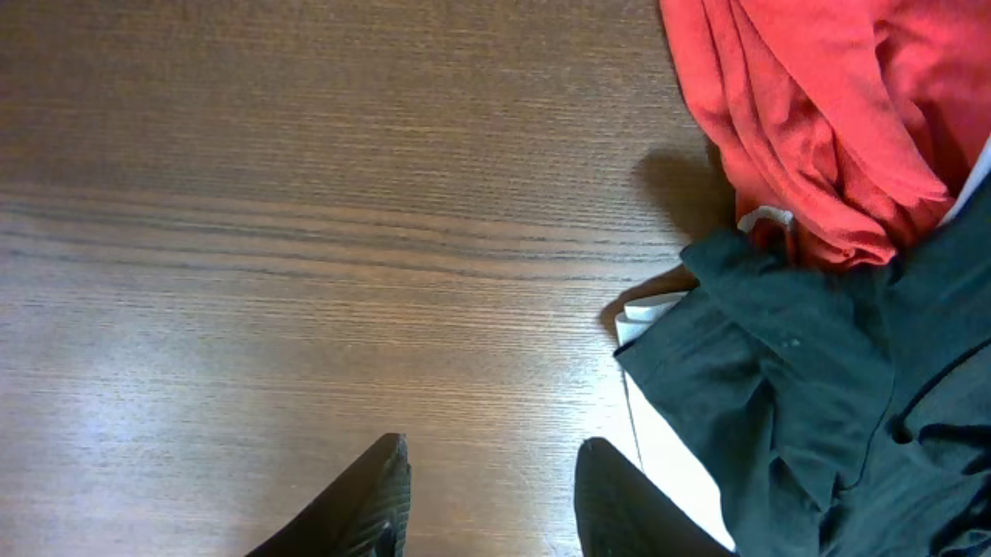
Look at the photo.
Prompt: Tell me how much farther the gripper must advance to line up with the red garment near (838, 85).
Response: Close to 13.1 centimetres.

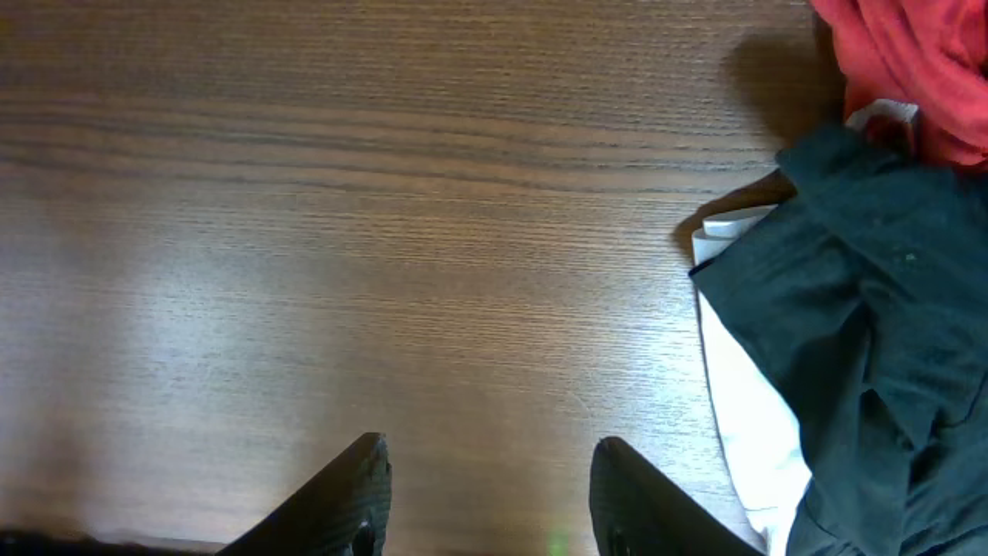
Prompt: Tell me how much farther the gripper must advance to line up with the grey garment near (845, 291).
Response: Close to 12.3 centimetres.

